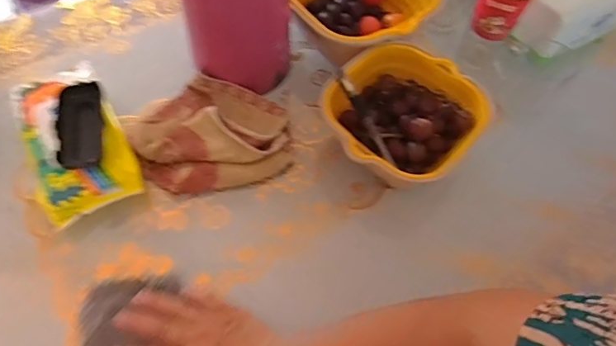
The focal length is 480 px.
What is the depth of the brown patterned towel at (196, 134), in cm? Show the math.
Edges: (119, 118), (289, 118)
True size ≈ 21.5 cm
Size in pixels = 289 - 119 = 170 px
Distance = focal length * true size / size in pixels = 480 * 21.5 / 170 = 60.7 cm
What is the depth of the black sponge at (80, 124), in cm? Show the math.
Edges: (78, 82), (82, 168)
True size ≈ 9.7 cm
Size in pixels = sqrt((82 - 78)^2 + (168 - 82)^2) = 86 px
Distance = focal length * true size / size in pixels = 480 * 9.7 / 86 = 54.1 cm
